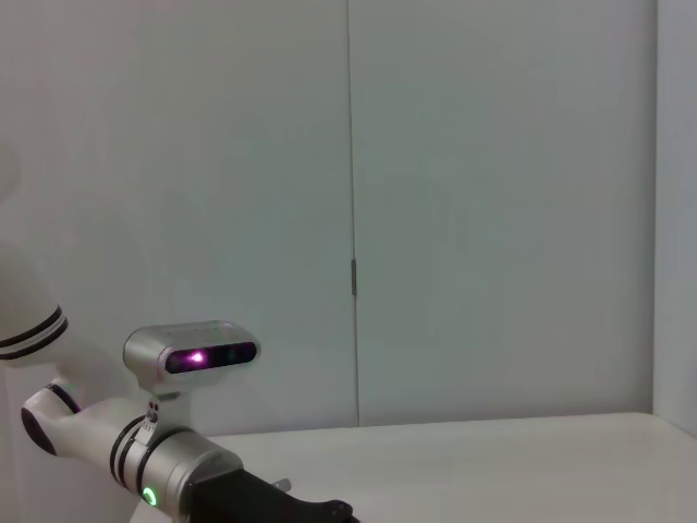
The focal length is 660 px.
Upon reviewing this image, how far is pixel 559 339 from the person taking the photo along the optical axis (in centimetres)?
81.1

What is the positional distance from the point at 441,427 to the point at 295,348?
0.646 feet

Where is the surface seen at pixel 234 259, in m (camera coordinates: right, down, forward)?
(-0.138, -0.004, 0.753)

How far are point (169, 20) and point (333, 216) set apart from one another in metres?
0.272

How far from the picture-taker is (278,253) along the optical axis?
757 mm

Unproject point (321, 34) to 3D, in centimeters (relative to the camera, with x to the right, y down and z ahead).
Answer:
(-3.7, -25.1, 72.6)

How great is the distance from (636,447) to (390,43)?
0.519 metres

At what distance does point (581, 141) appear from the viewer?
776 mm

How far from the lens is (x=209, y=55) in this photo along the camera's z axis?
718 mm

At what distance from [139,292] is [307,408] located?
0.236 meters

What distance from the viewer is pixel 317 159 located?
0.746 meters

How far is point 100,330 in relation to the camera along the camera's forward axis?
745 millimetres

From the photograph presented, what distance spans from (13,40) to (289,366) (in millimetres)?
459

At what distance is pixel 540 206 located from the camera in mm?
783

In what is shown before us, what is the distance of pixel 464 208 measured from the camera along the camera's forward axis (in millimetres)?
773

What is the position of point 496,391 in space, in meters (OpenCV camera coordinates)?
(0.172, 0.158, 0.814)

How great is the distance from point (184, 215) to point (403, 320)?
281 millimetres

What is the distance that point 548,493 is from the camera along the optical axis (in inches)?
24.31
